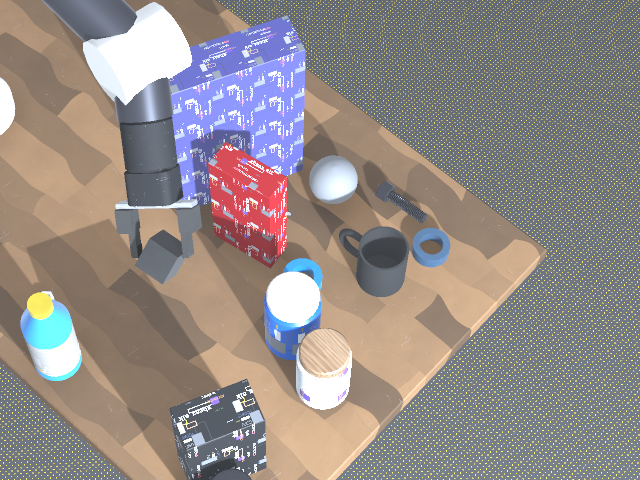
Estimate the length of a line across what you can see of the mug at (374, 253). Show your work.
Physical size ≈ 9.3 cm
Opposite edges: (373, 228), (377, 296)
Size in pixels = √((377 − 373)² + (296 − 228)²) = 68 px
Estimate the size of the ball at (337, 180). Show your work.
Physical size ≈ 6.5 cm
Opposite edges: (309, 180), (357, 180)
Size in pixels = 357 − 309 = 48 px
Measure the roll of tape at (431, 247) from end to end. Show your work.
Physical size ≈ 5.4 cm
Opposite edges: (431, 228), (431, 266)
Size in pixels = 266 − 228 = 38 px
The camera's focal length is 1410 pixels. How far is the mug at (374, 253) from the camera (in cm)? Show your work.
Distance from the camera = focal length × physical size ÷ size in pixels = 1410 × 9.3 ÷ 68 = 192.8 cm
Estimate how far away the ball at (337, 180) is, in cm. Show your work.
Distance from the camera = focal length × physical size ÷ size in pixels = 1410 × 6.5 ÷ 48 = 190.9 cm
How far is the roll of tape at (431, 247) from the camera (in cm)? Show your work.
Distance from the camera = focal length × physical size ÷ size in pixels = 1410 × 5.4 ÷ 38 = 200.4 cm
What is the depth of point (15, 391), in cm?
276.4
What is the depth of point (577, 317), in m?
2.873
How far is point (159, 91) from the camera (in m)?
1.527
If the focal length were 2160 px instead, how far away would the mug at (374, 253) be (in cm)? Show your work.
Distance from the camera = focal length × physical size ÷ size in pixels = 2160 × 9.3 ÷ 68 = 295.4 cm
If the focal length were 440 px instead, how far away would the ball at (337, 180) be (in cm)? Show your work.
Distance from the camera = focal length × physical size ÷ size in pixels = 440 × 6.5 ÷ 48 = 59.6 cm
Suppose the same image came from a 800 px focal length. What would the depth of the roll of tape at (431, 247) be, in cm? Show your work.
Distance from the camera = focal length × physical size ÷ size in pixels = 800 × 5.4 ÷ 38 = 113.7 cm
